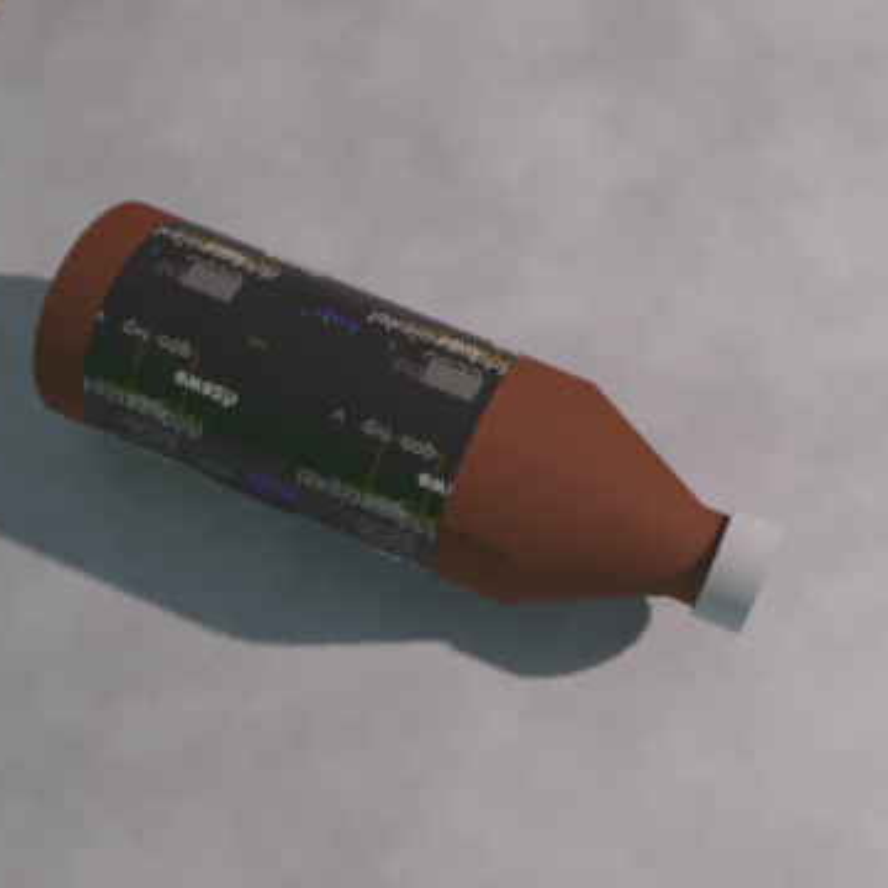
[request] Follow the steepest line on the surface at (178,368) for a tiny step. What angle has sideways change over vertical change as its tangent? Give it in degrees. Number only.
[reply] 55
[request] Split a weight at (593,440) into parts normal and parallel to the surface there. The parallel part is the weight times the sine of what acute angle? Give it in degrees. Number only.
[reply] 30
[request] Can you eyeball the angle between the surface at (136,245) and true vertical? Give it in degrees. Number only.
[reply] 76
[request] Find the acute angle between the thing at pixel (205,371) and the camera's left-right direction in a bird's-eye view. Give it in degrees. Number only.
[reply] 25
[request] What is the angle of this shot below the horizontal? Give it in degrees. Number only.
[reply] 65
